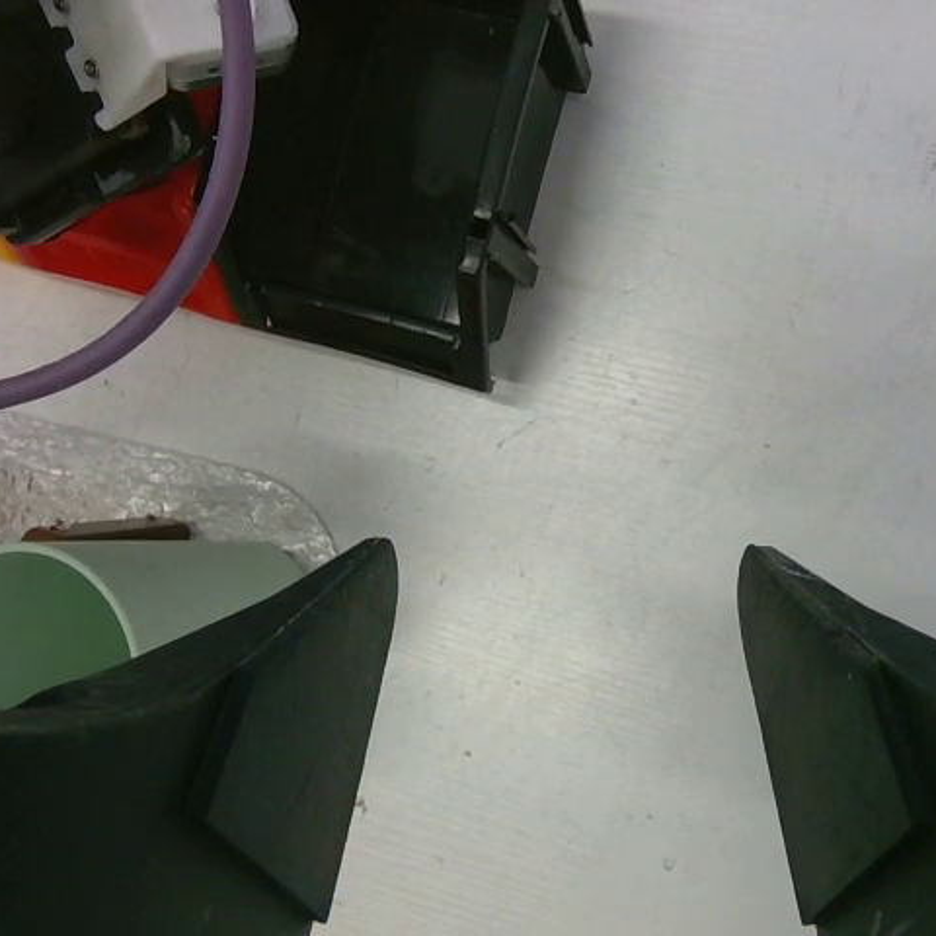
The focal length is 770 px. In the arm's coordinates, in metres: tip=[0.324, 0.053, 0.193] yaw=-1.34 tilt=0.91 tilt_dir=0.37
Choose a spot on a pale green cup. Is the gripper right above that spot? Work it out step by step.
Pale green cup: pixel (61, 613)
Going straight down, the gripper lands at: (649, 518)
Error right in the picture ≈ -0.221 m
Error up in the picture ≈ -0.036 m
Picture right, in the arm's axes = (cos(yaw), sin(yaw)) = (cos(-1.34), sin(-1.34)) = (0.229, -0.973)
Picture up, in the arm's axes = (-sin(yaw), cos(yaw)) = (0.973, 0.229)
Move = error right × picture right + error up × picture up = -0.221 × (0.229, -0.973) + (-0.036) × (0.973, 0.229) = (-0.086, 0.207) m
Target = tip + move = (0.324, 0.053) + (-0.086, 0.207) = (0.238, 0.260) m
Distance to move = √((-0.086)² + 0.207²) = 0.224 m
Lined up (within 0.02 m)? 0.224 ≥ 0.02, so no
